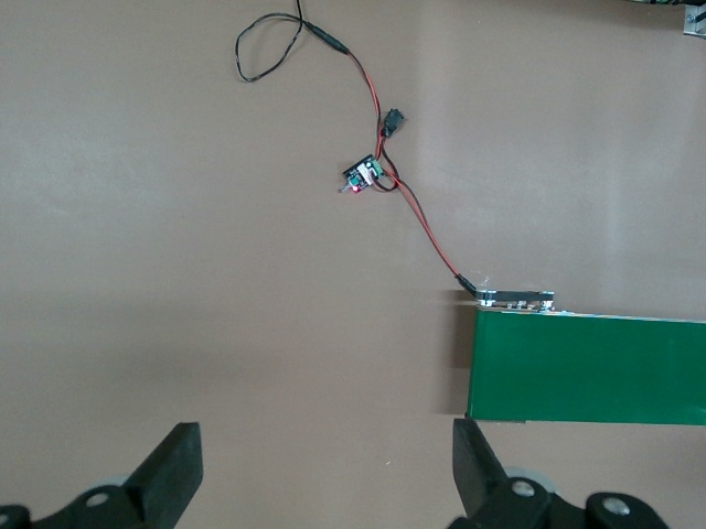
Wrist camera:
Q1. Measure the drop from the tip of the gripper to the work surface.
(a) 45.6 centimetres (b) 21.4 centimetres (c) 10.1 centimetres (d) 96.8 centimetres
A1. a

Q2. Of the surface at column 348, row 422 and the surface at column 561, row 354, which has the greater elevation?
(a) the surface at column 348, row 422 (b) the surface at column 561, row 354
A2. b

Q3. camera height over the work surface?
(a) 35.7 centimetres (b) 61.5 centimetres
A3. b

